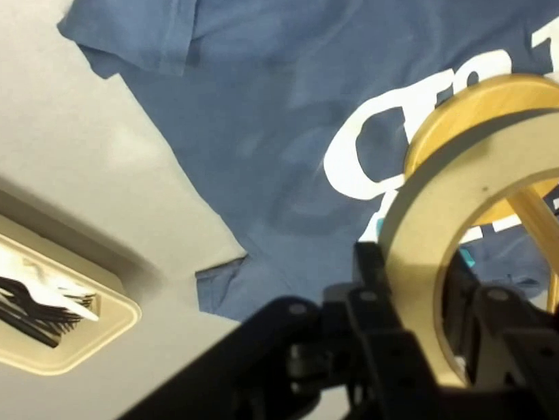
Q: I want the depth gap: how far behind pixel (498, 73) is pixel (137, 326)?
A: 0.179 m
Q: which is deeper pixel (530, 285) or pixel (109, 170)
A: pixel (530, 285)
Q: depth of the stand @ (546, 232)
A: 0.359 m
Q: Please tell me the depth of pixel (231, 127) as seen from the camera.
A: 0.412 m
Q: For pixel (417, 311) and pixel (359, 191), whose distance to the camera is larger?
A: pixel (359, 191)
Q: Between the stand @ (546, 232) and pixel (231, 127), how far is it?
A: 0.258 m
